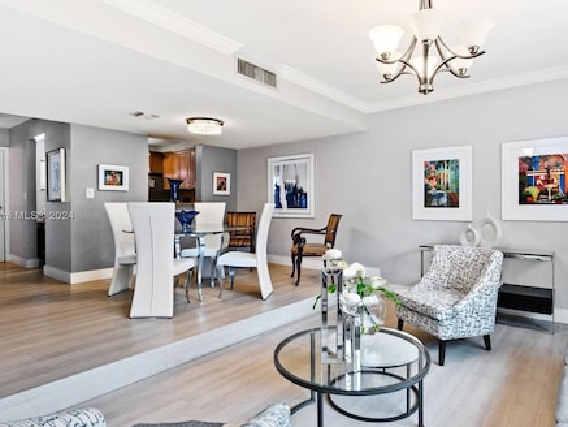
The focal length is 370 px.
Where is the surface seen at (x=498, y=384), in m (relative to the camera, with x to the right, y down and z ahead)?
(1.45, 1.15, 2.30)

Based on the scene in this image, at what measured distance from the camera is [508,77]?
11.9 ft

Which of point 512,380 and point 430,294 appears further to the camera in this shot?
point 430,294

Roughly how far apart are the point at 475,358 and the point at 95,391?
107 inches

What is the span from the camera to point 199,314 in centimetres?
356

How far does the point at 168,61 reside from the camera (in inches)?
111

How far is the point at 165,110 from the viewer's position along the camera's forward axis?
422cm

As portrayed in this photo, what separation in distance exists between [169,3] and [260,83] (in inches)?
42.0

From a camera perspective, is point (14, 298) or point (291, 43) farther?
point (14, 298)

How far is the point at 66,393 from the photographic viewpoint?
235 cm

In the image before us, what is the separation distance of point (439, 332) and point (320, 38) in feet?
8.23

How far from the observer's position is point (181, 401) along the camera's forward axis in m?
2.30

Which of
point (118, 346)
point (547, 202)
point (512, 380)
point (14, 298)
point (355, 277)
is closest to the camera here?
point (355, 277)

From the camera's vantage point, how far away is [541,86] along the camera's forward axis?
3526 mm

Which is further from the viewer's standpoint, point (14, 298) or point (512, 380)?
point (14, 298)

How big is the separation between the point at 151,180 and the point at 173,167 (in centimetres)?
66

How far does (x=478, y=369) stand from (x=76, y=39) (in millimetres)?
3559

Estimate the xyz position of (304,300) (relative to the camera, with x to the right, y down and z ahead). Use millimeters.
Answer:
(248, 954, 4008)

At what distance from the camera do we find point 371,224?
16.5ft

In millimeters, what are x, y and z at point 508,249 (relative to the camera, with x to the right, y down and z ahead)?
(2421, 386, 3674)

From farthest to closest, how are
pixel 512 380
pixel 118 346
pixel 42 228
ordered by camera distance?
pixel 42 228
pixel 118 346
pixel 512 380

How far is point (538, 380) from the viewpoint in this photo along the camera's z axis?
2319mm

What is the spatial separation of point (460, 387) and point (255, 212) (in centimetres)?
433
